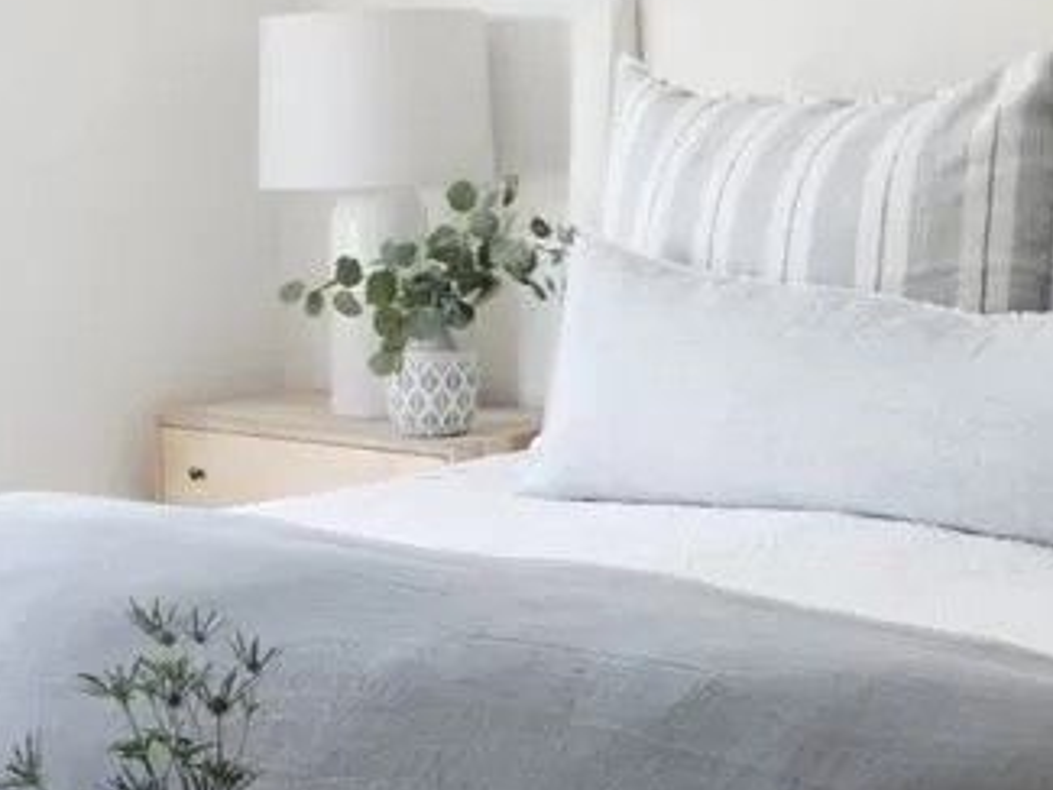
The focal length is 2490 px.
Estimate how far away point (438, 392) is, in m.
3.744
